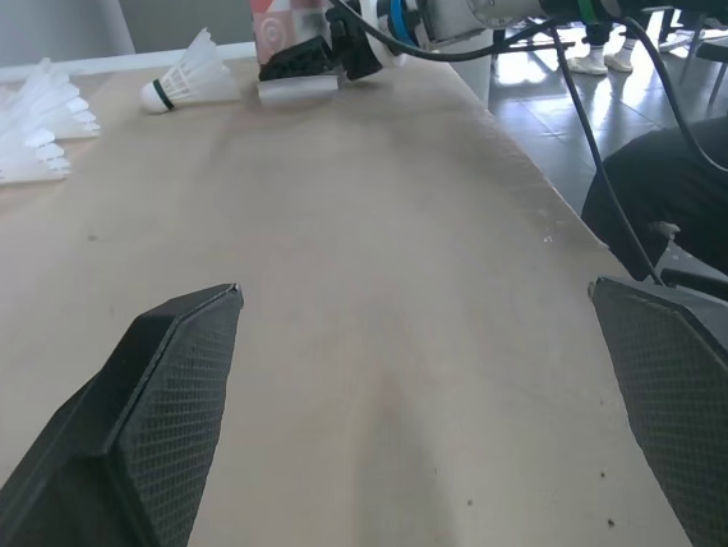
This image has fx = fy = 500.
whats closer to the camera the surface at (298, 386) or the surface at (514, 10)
The surface at (298, 386)
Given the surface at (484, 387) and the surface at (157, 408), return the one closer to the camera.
The surface at (157, 408)
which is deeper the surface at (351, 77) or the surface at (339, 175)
The surface at (351, 77)
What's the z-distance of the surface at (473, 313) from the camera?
20.8 centimetres
